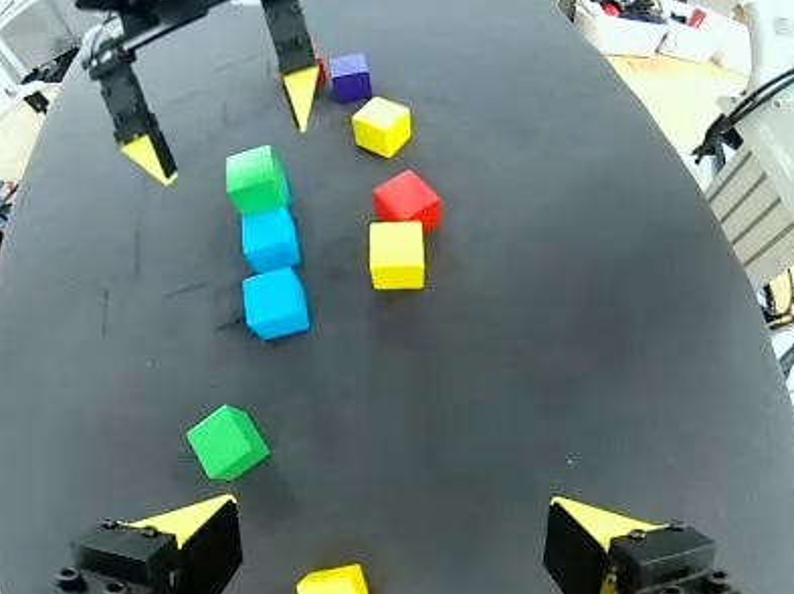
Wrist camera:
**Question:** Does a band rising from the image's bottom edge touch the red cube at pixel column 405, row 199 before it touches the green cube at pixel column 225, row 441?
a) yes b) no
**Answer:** b)

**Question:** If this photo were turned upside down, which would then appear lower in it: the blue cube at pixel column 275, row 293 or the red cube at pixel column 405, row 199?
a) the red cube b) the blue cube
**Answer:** a)

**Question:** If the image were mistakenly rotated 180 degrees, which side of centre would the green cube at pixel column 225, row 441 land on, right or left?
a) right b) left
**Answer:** a)

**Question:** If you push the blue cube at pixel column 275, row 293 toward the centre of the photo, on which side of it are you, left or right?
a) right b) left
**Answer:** b)

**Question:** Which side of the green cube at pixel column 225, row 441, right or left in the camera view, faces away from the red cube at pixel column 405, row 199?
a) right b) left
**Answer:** b)

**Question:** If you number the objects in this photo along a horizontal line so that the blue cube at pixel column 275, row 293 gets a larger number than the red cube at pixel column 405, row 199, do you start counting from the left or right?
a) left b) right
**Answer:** b)

